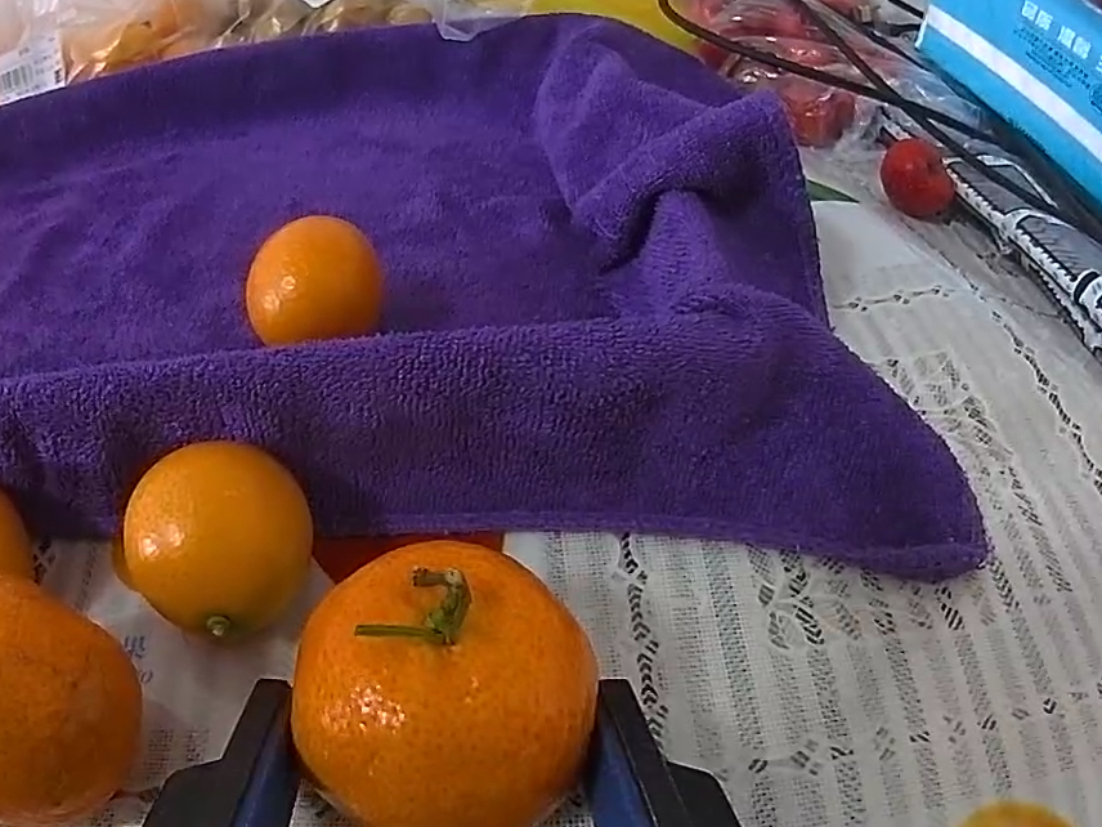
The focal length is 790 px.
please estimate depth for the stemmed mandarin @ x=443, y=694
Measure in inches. ~3.8 in
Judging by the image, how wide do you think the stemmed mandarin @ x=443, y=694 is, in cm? ~4.3 cm
